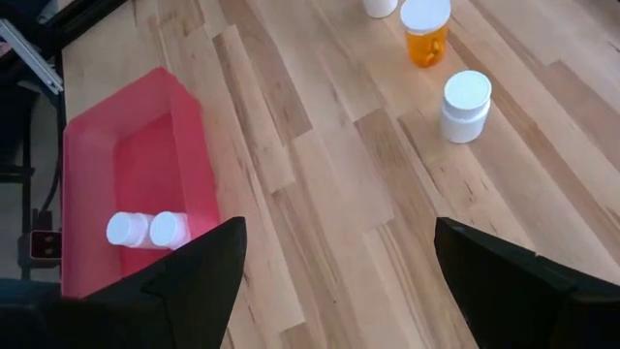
Query: Give an estimate of the distance between point (140, 72) and point (148, 122).
A. 18.9 cm
B. 32.4 cm
C. 11.0 cm
Result: C
Query: Give an estimate of the distance between point (315, 28) and point (281, 328).
A. 66.0 cm
B. 118.6 cm
C. 36.7 cm
Result: C
Query: Give an estimate of the distance between point (525, 331) and point (547, 211).
A. 8.4 cm
B. 14.7 cm
C. 44.5 cm
D. 25.6 cm
Result: D
Query: Point (281, 328) and point (525, 331): which one is nearer to the camera?
A. point (281, 328)
B. point (525, 331)
Result: B
